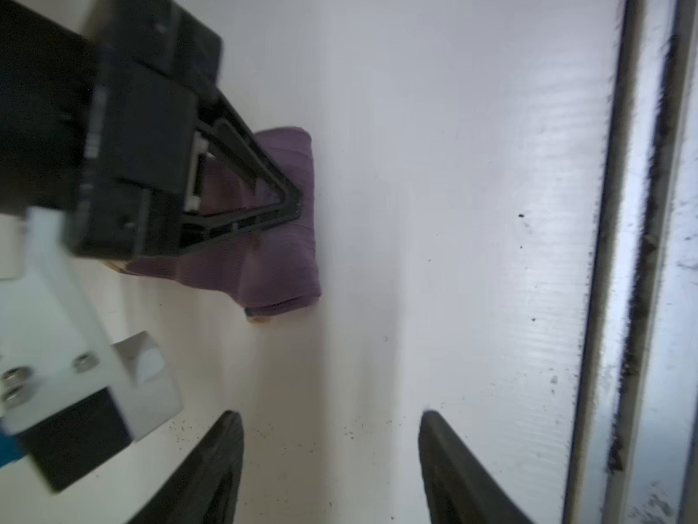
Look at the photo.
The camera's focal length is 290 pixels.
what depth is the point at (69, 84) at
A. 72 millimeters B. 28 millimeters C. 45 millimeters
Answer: A
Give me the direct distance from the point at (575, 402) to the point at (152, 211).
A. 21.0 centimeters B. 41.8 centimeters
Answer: A
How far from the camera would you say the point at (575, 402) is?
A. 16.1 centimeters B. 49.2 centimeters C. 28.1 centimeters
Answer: A
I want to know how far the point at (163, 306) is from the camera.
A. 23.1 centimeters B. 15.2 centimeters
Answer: A
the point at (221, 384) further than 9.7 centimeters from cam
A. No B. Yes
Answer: B
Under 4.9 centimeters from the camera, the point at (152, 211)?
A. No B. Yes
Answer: A
